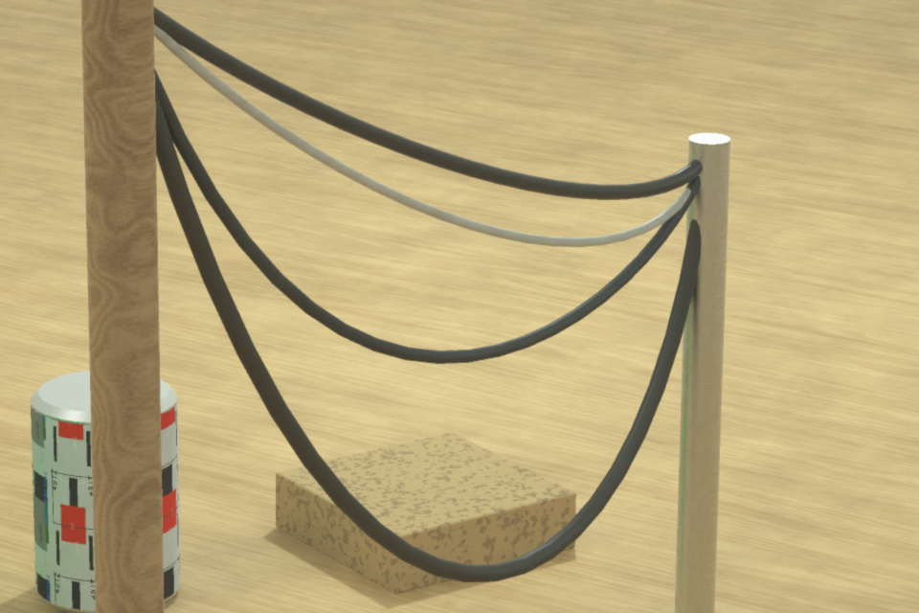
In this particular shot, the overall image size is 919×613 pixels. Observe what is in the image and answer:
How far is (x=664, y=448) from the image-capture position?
203.2 cm

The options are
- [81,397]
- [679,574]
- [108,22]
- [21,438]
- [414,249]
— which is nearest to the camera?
[108,22]

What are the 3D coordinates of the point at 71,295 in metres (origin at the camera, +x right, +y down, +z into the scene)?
(-0.253, -0.007, 2.300)

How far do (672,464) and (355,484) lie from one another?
218 mm

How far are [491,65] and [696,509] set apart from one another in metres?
1.413

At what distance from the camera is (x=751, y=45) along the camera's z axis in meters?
2.986

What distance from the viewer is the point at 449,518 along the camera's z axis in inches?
72.17

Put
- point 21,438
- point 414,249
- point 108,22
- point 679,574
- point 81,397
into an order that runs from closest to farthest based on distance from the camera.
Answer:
point 108,22 → point 679,574 → point 81,397 → point 21,438 → point 414,249

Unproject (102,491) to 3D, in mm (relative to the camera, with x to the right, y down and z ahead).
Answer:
(-128, 66, 1264)

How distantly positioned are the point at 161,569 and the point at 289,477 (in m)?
0.609

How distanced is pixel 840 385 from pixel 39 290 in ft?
1.758

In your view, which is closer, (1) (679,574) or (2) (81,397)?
(1) (679,574)

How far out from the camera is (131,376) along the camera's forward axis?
4.096 feet

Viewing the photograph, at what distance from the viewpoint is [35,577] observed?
5.920 feet

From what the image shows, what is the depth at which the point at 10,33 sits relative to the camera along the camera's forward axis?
300.4 centimetres

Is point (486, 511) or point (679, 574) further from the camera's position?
point (486, 511)

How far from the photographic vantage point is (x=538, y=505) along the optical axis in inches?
73.17

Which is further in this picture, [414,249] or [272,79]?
[414,249]

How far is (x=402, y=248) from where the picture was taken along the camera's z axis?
2408 mm

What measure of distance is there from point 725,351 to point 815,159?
1.540ft

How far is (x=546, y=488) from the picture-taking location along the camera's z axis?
1876 millimetres

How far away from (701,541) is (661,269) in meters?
0.844

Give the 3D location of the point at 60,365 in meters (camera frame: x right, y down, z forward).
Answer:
(-0.245, 0.036, 2.164)
